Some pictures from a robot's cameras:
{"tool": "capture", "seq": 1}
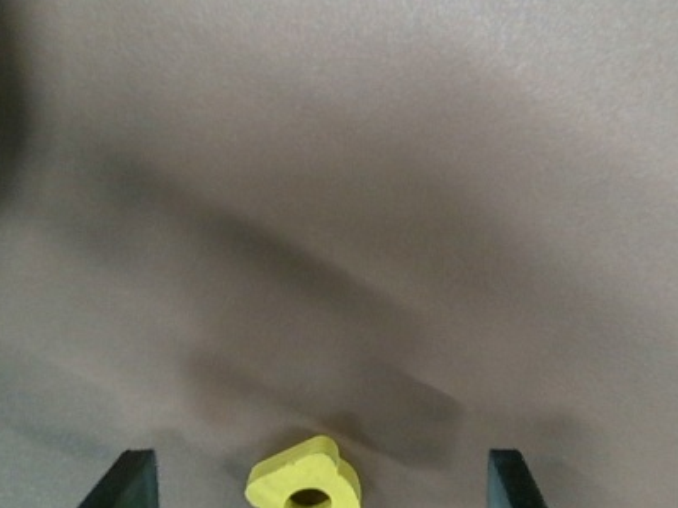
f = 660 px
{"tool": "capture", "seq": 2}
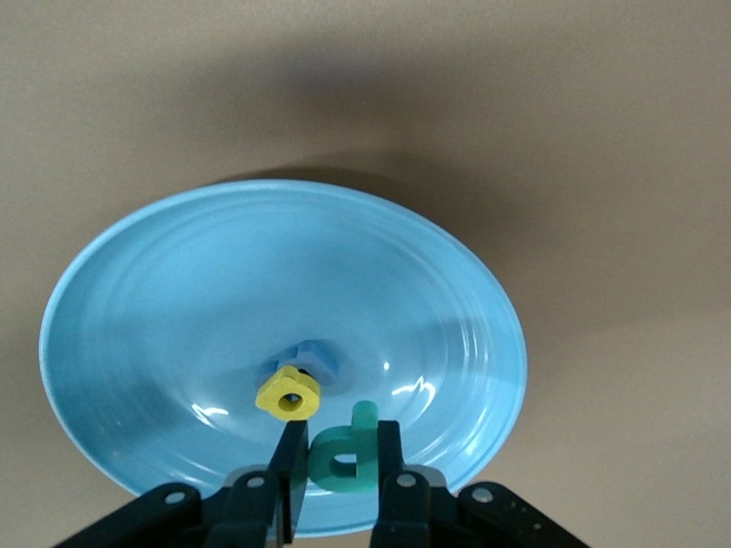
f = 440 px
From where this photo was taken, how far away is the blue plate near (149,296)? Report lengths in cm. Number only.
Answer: 18
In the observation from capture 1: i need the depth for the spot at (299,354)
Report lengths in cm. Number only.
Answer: 16
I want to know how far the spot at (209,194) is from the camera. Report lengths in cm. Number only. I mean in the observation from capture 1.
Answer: 14
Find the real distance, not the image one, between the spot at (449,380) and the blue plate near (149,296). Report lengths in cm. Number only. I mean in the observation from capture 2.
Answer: 14
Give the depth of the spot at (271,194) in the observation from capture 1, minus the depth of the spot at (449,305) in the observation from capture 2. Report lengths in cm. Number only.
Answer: -4
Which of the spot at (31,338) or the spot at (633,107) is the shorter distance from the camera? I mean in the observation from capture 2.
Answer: spot at (633,107)
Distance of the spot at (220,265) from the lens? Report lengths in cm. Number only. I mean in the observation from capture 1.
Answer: 15
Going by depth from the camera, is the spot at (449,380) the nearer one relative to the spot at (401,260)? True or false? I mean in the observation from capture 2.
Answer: False
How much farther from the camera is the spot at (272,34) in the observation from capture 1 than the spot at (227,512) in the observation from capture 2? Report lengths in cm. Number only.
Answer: 3
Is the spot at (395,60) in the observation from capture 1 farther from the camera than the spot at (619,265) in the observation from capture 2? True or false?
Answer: False
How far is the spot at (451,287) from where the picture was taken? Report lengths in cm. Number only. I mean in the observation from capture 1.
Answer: 15
